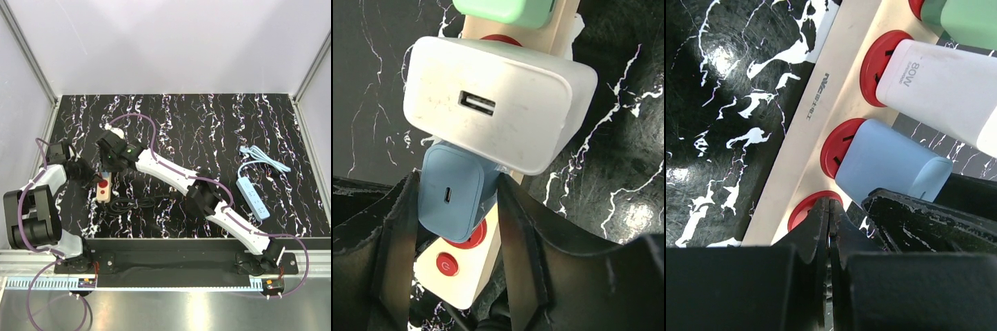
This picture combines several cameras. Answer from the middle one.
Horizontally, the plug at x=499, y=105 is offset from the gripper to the right.
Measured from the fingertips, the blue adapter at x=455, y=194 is 18 millimetres away.
